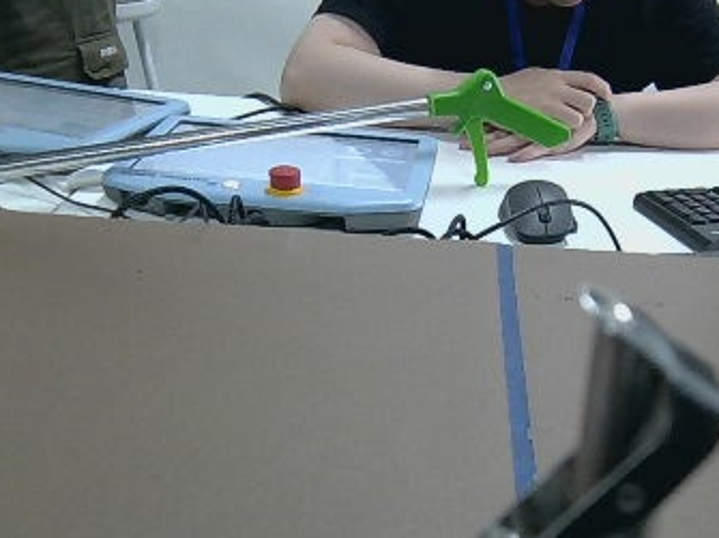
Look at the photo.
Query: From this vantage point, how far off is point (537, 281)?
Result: 60.1 centimeters
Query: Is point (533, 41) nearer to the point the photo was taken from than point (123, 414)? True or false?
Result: false
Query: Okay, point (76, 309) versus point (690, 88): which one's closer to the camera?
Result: point (76, 309)
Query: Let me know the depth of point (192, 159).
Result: 100.1 centimeters
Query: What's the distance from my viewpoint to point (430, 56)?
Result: 130.7 centimeters
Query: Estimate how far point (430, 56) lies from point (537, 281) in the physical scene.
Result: 76.0 centimeters
